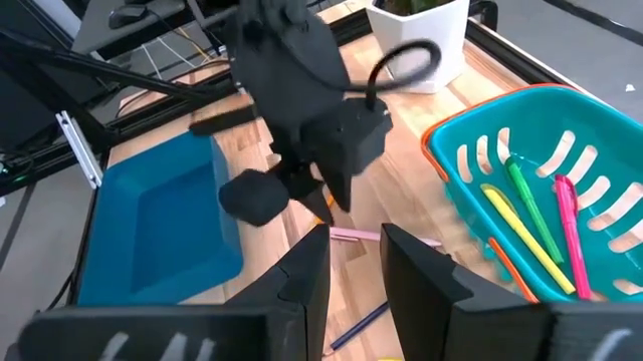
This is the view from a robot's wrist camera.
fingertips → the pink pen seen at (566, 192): 35.0 cm.
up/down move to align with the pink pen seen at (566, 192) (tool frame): Down: 8.0 cm.
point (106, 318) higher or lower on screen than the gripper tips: Lower.
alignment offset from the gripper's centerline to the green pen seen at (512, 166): Right: 21.1 cm, down: 6.5 cm.
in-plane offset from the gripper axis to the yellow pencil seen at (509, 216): Right: 19.2 cm, down: 10.8 cm.
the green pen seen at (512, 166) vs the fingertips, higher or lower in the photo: Higher.
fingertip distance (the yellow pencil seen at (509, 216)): 31.7 cm.
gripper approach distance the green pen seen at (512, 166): 27.4 cm.
